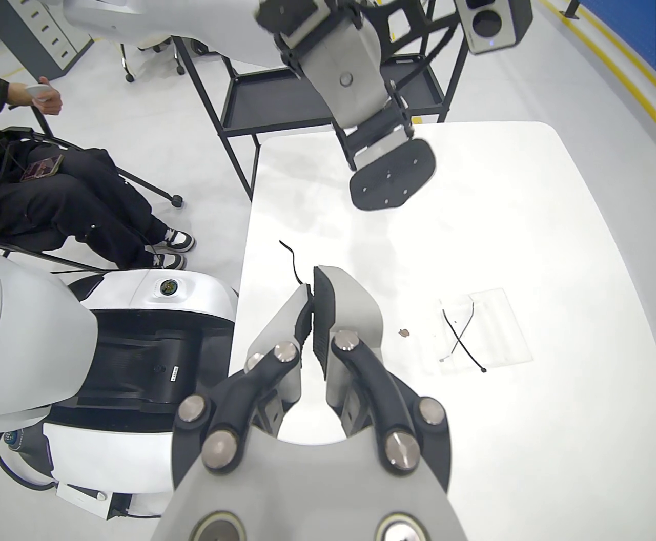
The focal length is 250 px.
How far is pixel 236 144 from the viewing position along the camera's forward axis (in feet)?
4.041

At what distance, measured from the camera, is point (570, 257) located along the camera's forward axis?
359mm

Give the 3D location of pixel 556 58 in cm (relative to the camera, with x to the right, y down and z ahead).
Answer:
(158.2, -141.2, 147.2)

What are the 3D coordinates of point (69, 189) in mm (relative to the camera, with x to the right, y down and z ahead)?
(-727, -219, 663)

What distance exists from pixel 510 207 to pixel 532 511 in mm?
410

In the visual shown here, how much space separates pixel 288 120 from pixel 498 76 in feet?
4.974

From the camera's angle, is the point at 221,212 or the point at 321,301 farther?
the point at 221,212

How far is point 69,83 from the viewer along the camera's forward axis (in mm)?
1737

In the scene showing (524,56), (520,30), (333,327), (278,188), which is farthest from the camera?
(524,56)

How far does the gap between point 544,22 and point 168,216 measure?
118.05 inches

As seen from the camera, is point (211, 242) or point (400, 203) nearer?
point (400, 203)

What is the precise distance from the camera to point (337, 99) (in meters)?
0.162

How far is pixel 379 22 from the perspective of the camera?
18.2 centimetres

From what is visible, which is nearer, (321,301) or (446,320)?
(321,301)

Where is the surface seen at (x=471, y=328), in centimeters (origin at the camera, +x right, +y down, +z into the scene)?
(20.0, 8.5, 33.1)

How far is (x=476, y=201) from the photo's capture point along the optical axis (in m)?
0.411

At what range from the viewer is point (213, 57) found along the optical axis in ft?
5.485

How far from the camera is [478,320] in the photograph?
1.098 ft

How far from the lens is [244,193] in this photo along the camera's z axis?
111.5 centimetres

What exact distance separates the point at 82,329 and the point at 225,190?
878 millimetres

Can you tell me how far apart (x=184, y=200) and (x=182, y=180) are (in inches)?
5.23

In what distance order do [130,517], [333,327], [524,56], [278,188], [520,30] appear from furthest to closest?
[524,56] → [130,517] → [278,188] → [520,30] → [333,327]

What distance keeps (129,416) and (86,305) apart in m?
0.309
